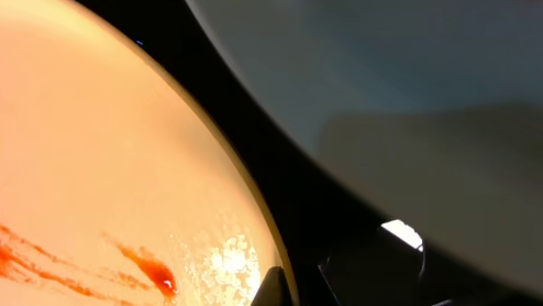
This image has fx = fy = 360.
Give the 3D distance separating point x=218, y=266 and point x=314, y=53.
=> 67 mm
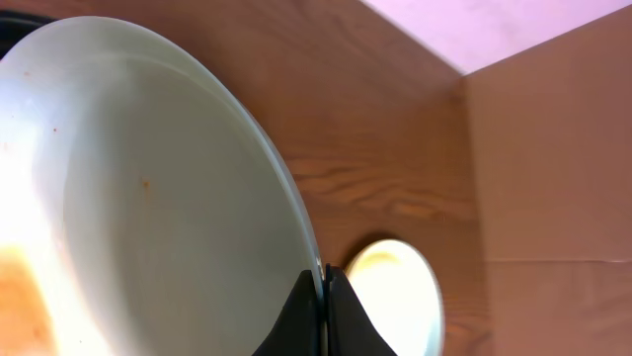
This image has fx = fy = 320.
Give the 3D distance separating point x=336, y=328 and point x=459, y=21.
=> 652 mm
